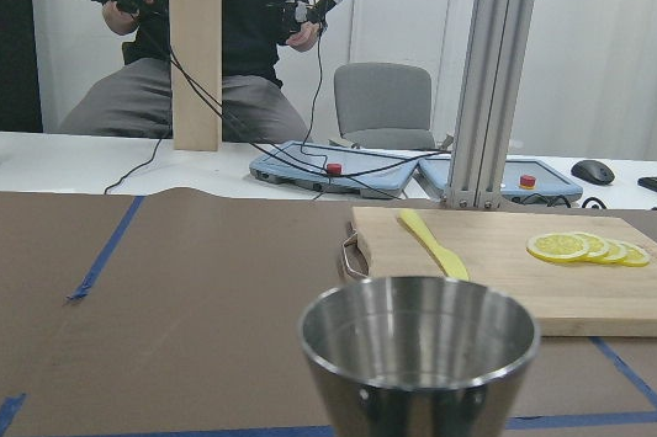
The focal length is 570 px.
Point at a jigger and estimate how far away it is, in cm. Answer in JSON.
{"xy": [418, 358], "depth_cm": 14.5}
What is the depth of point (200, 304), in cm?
45.1
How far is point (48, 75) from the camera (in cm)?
227.7
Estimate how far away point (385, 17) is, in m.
2.49
